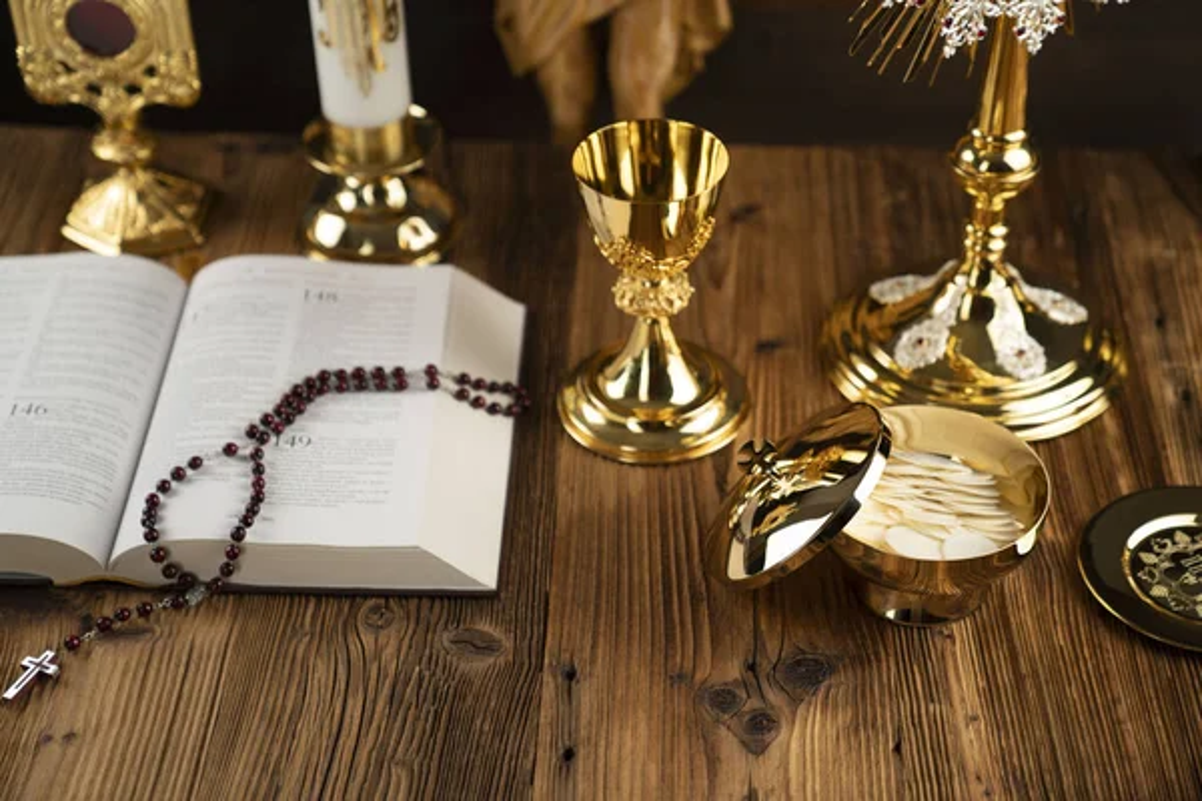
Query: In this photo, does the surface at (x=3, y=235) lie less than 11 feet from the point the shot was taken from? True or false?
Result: True
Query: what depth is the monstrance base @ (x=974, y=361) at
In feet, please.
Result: 4.7
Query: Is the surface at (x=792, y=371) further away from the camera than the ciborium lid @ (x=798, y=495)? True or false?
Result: True
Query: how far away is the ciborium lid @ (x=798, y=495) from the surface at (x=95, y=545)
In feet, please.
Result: 1.3
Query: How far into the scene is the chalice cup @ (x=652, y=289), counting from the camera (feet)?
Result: 4.6
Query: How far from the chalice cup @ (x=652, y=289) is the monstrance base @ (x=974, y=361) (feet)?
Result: 0.7
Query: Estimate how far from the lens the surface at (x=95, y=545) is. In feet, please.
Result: 4.4
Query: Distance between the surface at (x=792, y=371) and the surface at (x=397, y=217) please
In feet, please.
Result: 0.9
